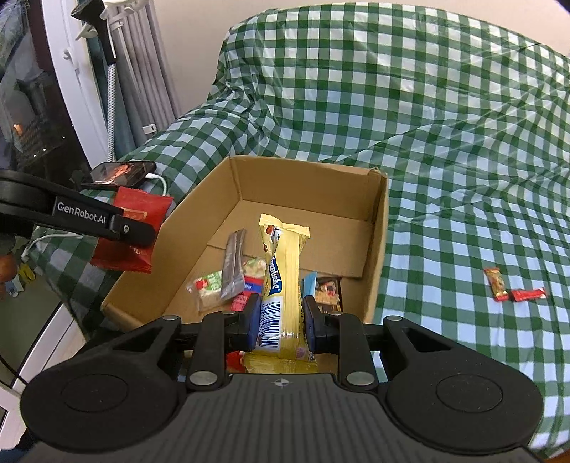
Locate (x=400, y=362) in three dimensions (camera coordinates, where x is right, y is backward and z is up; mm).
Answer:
(34, -65, -36)

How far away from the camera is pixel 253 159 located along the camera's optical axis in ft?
1.468

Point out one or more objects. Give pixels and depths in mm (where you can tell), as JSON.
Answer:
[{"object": "open cardboard box", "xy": [378, 227]}, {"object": "long yellow snack pack", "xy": [283, 271], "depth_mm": 142}, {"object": "grey stick pack", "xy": [233, 269], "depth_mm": 345}, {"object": "dark chocolate bar", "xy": [330, 290], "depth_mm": 336}]

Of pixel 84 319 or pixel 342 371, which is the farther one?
pixel 84 319

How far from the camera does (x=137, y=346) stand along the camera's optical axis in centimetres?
7.2

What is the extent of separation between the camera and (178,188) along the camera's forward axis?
1.429 ft

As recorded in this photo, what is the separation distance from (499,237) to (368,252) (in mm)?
304

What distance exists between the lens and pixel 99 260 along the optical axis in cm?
18.1

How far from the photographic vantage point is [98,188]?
0.370m

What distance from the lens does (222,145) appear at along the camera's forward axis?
54.9cm

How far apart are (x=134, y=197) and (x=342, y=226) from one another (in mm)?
331

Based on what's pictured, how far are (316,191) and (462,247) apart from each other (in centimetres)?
28.9

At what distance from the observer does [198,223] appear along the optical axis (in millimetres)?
410

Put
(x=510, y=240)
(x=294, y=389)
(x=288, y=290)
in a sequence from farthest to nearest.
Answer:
(x=510, y=240) → (x=288, y=290) → (x=294, y=389)

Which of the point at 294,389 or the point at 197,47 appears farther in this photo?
the point at 197,47

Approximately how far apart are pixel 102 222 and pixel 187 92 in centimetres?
101.2

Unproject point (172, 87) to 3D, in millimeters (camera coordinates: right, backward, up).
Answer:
(-453, -902, 618)

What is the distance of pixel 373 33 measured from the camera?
1.546ft
